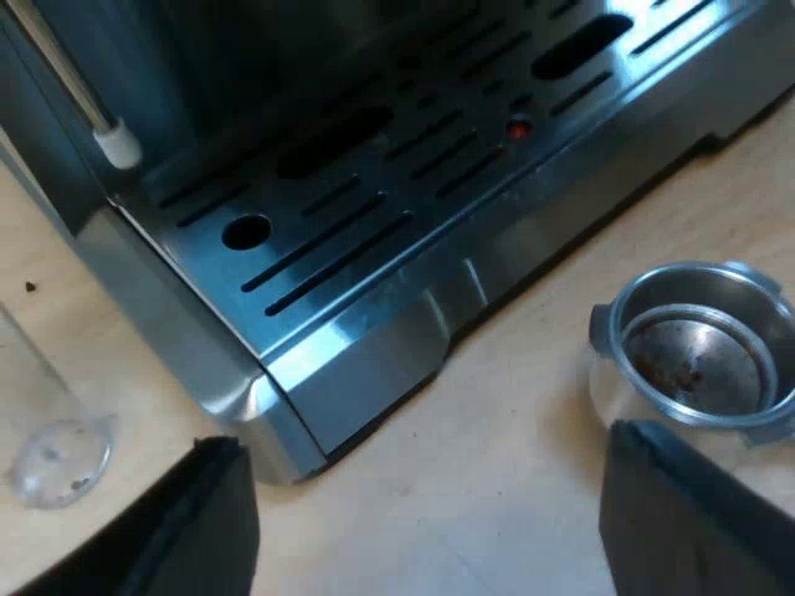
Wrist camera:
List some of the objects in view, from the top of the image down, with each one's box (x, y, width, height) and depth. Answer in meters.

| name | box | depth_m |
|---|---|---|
| silver espresso machine | [0, 0, 795, 483] | 0.292 |
| clear glass | [0, 304, 112, 205] | 0.273 |

